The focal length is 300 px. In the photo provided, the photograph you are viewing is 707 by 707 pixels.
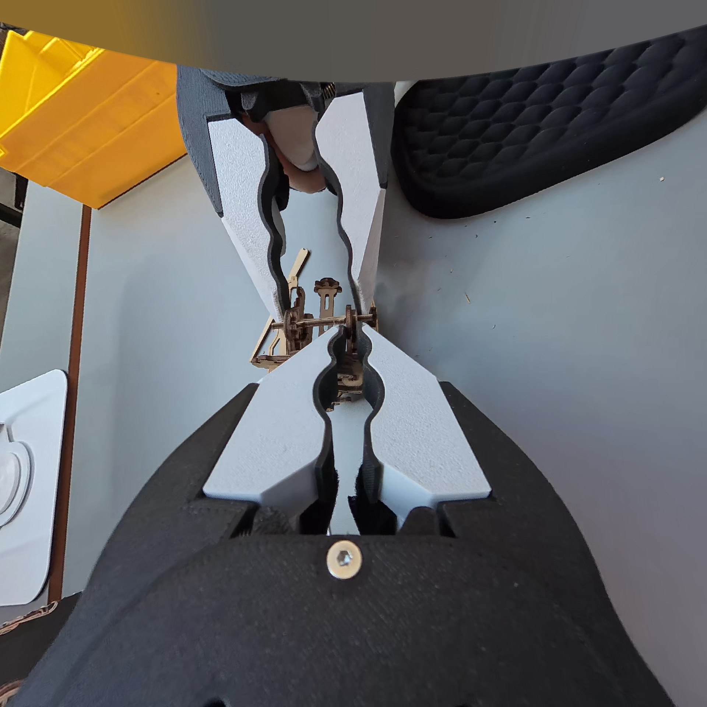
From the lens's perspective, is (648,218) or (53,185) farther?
(53,185)

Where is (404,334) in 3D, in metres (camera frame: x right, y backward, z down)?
(0.035, -0.204, -0.013)

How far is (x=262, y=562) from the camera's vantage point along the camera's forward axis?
0.05 meters

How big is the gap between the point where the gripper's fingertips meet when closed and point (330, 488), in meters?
0.11

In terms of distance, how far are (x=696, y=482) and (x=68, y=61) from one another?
0.74 metres

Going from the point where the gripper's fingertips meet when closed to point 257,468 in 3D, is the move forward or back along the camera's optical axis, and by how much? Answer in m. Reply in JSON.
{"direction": "back", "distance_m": 0.083}

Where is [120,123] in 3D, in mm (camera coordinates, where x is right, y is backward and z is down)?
(-236, -301, -233)

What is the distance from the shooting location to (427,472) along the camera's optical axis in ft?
0.22

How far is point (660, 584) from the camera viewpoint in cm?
13.3

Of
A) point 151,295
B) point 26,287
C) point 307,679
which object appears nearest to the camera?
point 307,679

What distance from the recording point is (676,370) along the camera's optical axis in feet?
0.49

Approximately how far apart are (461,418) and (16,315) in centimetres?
60.3

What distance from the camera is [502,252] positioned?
19.3 centimetres

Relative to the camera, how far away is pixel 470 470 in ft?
0.23

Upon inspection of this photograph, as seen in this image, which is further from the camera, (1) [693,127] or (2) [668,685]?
(1) [693,127]

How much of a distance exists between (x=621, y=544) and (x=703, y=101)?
0.24 m

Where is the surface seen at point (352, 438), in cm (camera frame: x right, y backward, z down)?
(0.0, -20.0, 5.7)

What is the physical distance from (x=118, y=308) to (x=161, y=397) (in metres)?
0.13

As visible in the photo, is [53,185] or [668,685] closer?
[668,685]

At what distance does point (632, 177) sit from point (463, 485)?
22.1cm

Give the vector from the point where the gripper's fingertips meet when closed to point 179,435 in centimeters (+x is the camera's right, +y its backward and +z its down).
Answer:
(-14.9, -10.3, 8.5)

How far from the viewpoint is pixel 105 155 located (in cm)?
32.9

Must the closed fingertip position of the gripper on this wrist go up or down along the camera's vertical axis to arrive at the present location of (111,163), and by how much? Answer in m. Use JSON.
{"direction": "up", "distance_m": 0.203}

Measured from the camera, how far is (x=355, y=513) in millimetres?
188

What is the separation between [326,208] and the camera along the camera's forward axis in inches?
10.02

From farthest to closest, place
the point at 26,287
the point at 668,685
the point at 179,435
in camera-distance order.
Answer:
the point at 26,287
the point at 179,435
the point at 668,685

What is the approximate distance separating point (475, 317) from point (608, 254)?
7.9 cm
